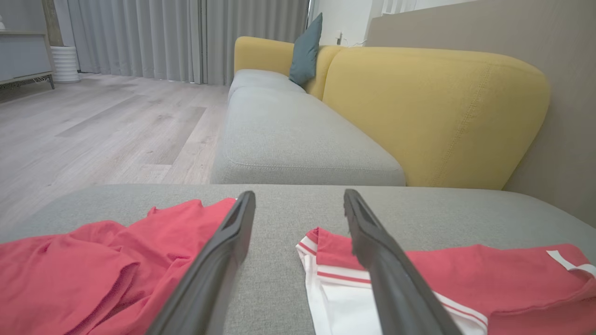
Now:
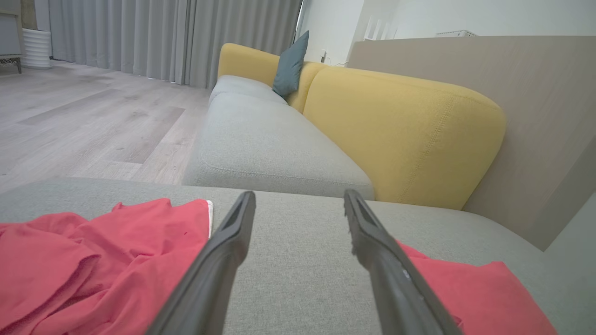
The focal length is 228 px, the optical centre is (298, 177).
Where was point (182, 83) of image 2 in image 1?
[201, 83]
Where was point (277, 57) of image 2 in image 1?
[292, 45]
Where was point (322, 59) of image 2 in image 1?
[338, 41]
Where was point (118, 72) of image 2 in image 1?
[140, 78]
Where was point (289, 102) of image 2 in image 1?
[308, 90]
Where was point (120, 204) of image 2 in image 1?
[154, 209]
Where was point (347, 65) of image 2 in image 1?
[366, 44]
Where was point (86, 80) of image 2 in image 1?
[112, 89]
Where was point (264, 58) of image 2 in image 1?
[278, 47]
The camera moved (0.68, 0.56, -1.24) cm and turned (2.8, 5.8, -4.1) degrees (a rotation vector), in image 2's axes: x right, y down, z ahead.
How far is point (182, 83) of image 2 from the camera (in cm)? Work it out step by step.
Same point in image 1: (201, 83)
Lens distortion: small
With the camera's turn undone = (201, 83) rotated by (-2.8, -5.8, 4.1) degrees = (182, 84)
Parallax in y = 84 - 83 = 1 px, too small to triangulate
Depth by eye ≈ 318.3 cm
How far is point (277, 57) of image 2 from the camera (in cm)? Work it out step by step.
Same point in image 1: (292, 45)
Lens distortion: small
With the camera's turn undone = (292, 45) rotated by (-2.8, -5.8, 4.1) degrees = (278, 58)
Parallax in x = 278 - 277 = 1 px, too small to triangulate
Depth by eye ≈ 256.6 cm
